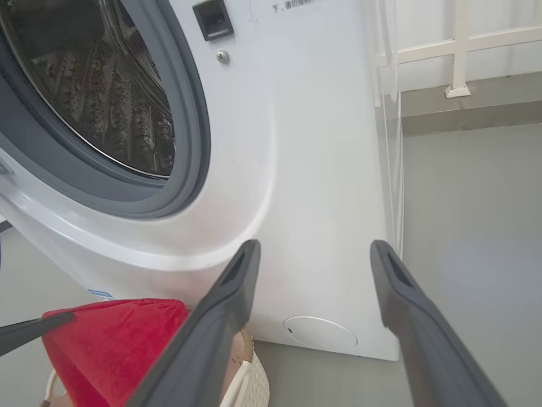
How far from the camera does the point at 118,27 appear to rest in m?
0.567

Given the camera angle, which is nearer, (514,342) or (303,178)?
(303,178)

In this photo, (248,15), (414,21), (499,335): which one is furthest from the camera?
(414,21)

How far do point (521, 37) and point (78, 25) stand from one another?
1.045 metres

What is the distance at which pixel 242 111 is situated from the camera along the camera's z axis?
0.696 ft

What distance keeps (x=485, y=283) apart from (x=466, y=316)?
76 millimetres

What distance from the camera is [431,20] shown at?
71.8cm

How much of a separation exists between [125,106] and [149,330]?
0.452m

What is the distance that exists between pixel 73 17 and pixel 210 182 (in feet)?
1.513

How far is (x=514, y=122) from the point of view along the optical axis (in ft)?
2.278

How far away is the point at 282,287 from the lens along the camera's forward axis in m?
0.322

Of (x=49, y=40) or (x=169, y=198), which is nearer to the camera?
(x=169, y=198)

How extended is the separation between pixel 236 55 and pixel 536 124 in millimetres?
922

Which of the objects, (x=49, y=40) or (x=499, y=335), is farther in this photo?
(x=49, y=40)

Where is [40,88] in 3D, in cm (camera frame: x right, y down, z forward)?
(-31.7, -15.8, 40.3)

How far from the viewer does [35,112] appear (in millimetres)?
399

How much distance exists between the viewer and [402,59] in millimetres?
783

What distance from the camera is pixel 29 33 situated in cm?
38.9

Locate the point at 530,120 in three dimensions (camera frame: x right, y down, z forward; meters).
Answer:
(0.736, -0.239, 0.674)

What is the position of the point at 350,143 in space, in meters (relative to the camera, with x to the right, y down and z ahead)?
(0.053, -0.039, 0.175)

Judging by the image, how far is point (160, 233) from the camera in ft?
1.234

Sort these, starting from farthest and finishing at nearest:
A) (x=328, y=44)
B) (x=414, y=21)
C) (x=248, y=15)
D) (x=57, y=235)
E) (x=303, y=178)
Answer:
(x=414, y=21) > (x=57, y=235) > (x=303, y=178) > (x=248, y=15) > (x=328, y=44)

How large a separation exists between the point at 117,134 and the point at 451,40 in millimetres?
894
